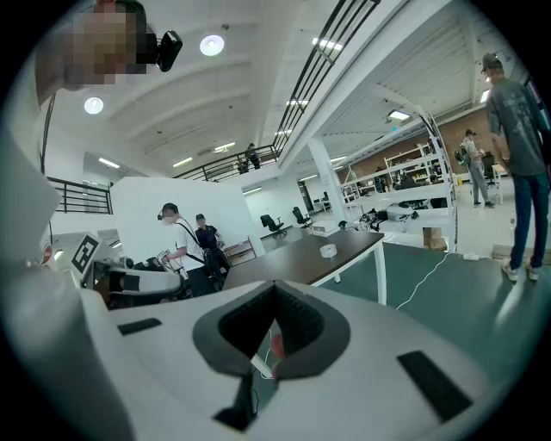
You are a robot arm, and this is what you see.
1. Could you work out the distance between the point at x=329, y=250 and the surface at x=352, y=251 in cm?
about 16cm
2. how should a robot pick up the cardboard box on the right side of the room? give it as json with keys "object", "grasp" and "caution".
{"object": "cardboard box", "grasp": "hold it by two opposite sides and lift it straight up", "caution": "don't squeeze hard, since cardboard can crush, and keep clear of the white cable on the floor nearby"}
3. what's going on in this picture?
it's a fisheye view past a gripper into a big, bright workshop with several people standing around, tables, office chairs and an upper level with railings.
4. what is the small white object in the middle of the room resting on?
it's sitting on top of the brown table.
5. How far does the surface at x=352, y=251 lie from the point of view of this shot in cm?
about 78cm
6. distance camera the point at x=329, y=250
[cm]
about 85cm
